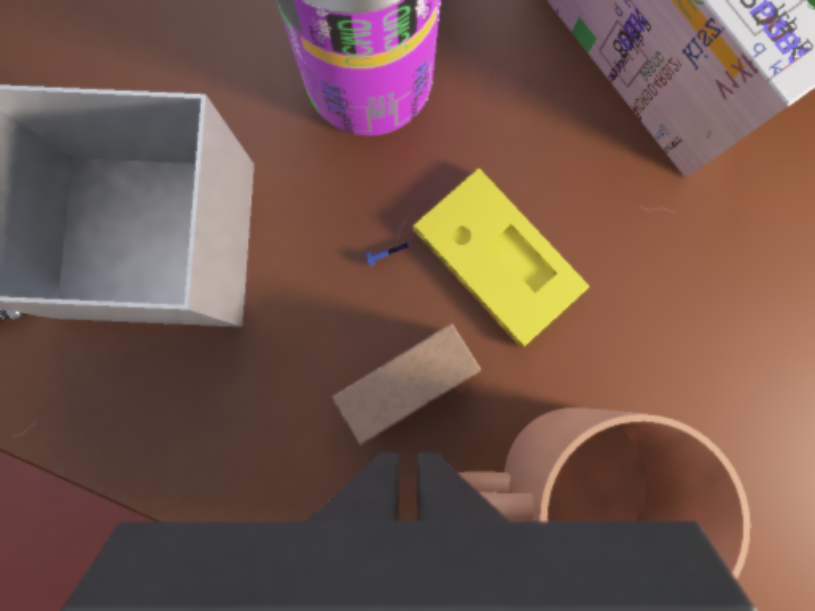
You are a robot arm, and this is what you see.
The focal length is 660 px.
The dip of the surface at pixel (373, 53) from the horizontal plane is 90 deg.
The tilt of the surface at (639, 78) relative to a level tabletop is 90 deg.
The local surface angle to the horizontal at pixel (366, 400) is 0 deg.
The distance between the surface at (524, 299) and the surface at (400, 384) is 0.08 m.
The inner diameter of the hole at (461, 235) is 0.01 m.
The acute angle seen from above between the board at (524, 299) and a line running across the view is 48 deg.
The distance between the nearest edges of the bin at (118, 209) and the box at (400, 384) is 0.06 m.
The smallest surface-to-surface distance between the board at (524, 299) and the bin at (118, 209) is 0.08 m.
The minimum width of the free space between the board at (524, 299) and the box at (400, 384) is 0.02 m.
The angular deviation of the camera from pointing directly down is 6 deg.
